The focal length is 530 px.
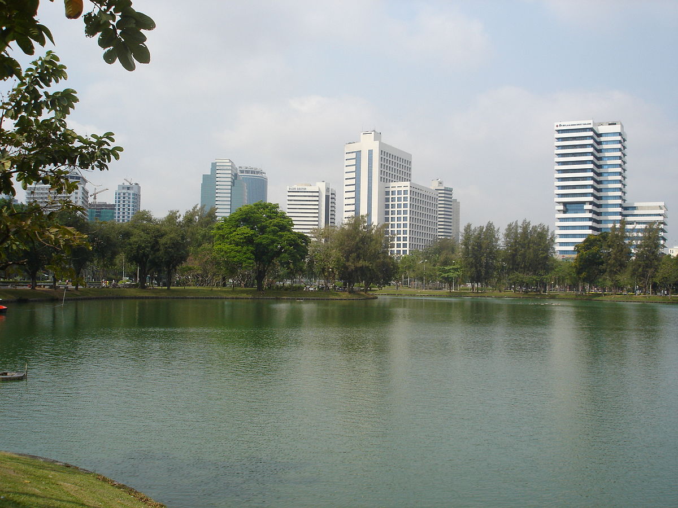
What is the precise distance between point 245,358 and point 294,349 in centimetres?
361

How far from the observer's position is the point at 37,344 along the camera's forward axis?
24.4 meters

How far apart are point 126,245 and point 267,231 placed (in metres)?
18.4

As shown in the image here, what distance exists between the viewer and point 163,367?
20078 millimetres

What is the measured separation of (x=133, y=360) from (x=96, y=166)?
15.2m

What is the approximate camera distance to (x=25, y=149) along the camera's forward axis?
22.9 feet

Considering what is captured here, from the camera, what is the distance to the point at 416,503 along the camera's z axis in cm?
955

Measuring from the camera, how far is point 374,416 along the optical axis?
14.4 m

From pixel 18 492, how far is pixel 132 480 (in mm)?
3660

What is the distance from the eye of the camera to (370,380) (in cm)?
1891

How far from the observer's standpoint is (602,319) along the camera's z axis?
1937 inches

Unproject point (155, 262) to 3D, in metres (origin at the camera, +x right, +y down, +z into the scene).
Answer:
(-23.97, 1.14, 69.06)

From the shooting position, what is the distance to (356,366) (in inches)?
846

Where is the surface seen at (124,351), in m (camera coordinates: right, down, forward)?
(-9.53, 4.33, 23.55)

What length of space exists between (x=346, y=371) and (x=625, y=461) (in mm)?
10474

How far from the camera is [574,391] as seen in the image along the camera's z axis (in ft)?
59.2

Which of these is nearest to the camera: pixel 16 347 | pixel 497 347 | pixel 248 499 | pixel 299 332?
pixel 248 499

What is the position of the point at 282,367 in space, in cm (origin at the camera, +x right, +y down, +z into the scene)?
(-221, 445, 2083)

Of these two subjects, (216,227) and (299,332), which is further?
(216,227)

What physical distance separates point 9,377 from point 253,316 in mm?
26953

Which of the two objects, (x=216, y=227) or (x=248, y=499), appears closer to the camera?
(x=248, y=499)

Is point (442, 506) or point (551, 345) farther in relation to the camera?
point (551, 345)

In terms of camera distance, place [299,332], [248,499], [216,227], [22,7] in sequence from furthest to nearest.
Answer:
[216,227]
[299,332]
[248,499]
[22,7]
